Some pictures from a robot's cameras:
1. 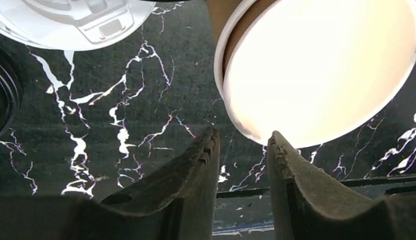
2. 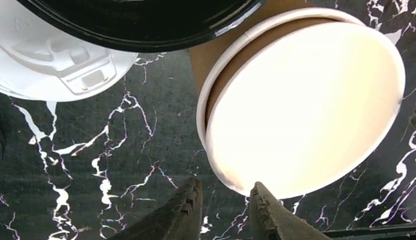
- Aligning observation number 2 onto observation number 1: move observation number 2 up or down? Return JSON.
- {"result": "up"}
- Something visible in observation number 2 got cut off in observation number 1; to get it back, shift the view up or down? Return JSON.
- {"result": "up"}
